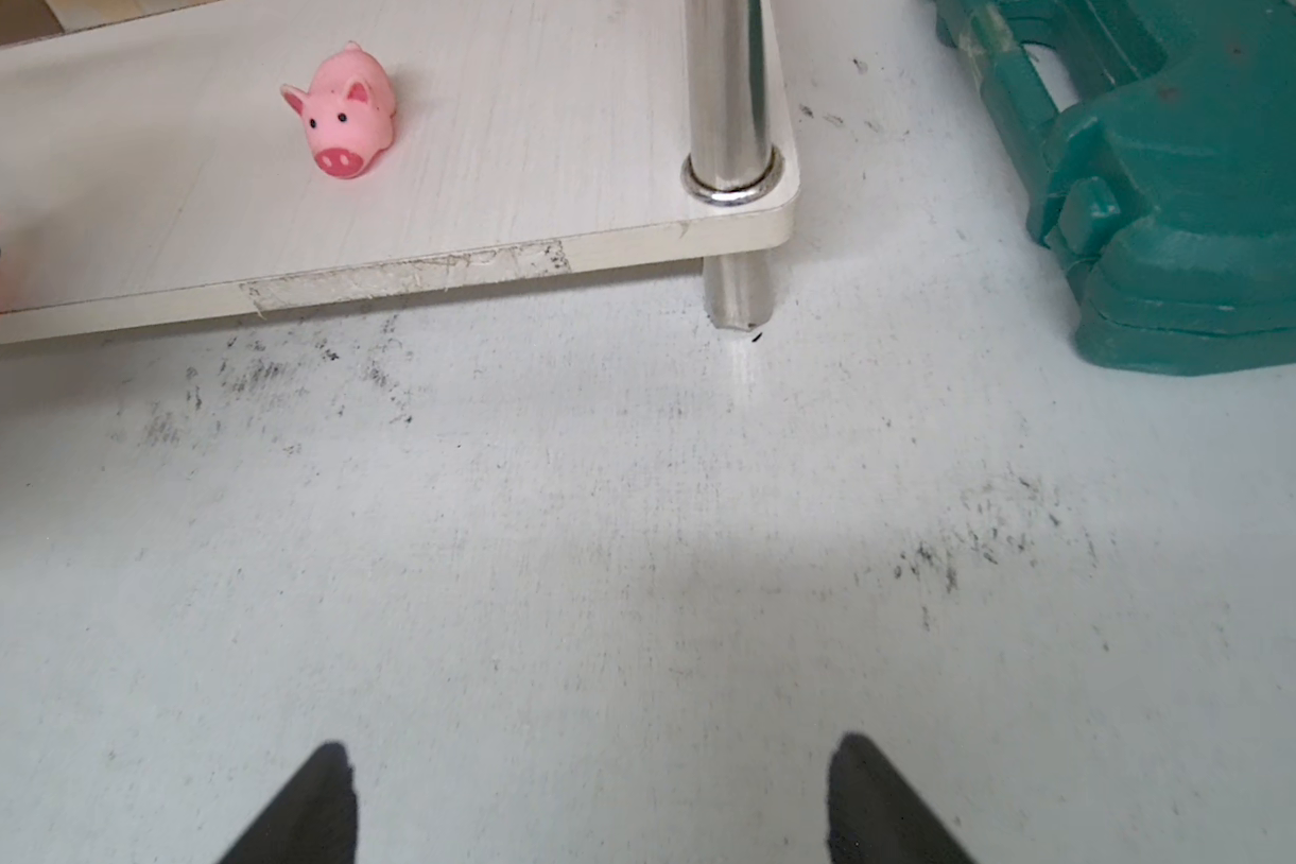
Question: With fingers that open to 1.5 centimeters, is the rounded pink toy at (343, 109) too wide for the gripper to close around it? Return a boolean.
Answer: True

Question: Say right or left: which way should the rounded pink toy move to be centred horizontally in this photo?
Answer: Right.

